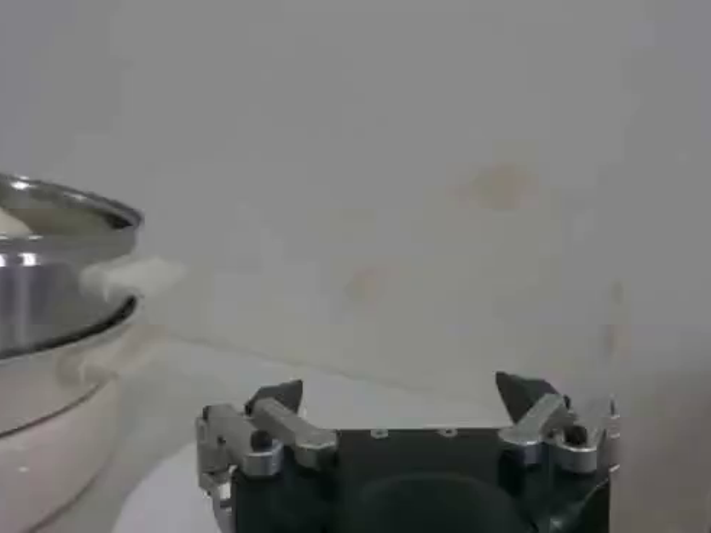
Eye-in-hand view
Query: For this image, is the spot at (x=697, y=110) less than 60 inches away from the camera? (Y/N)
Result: Y
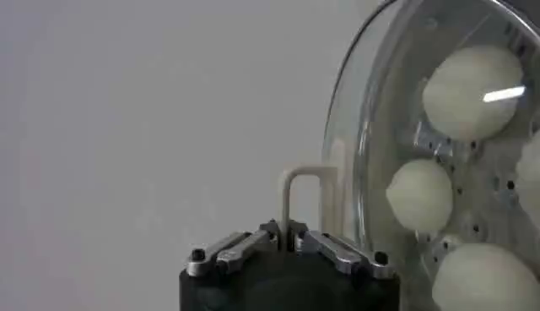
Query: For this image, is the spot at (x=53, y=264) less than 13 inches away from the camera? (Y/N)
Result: N
